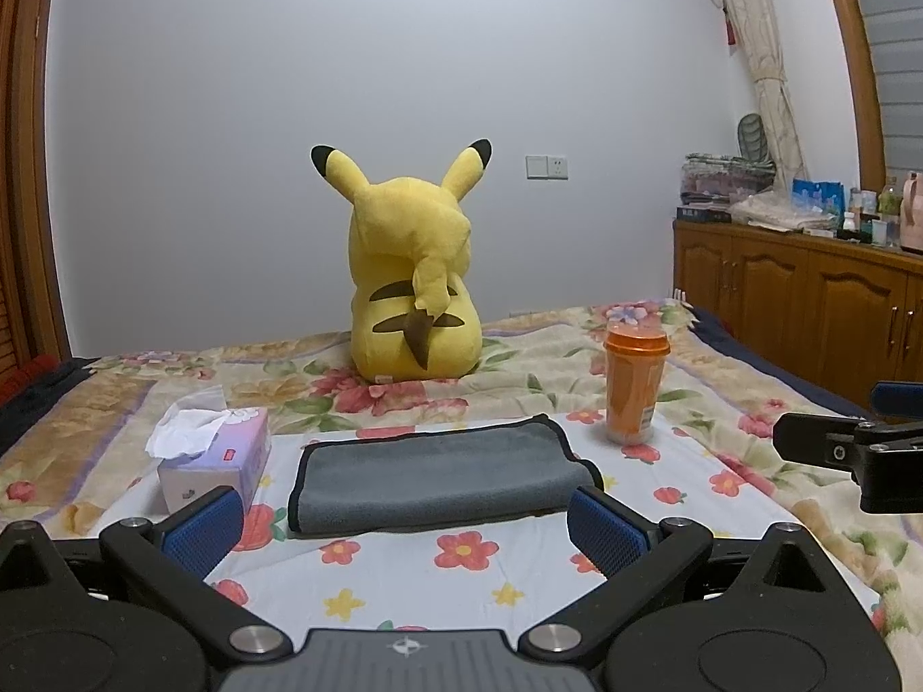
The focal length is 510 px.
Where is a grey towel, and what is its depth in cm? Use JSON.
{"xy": [438, 474], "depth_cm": 52.7}
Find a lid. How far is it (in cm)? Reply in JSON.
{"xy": [637, 339], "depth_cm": 54.7}
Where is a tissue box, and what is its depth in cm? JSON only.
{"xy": [214, 457], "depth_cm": 47.9}
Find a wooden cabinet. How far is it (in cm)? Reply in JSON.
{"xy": [811, 304], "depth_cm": 119.3}
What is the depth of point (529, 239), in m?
1.910
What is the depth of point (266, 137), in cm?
167.0
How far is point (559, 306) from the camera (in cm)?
201.3
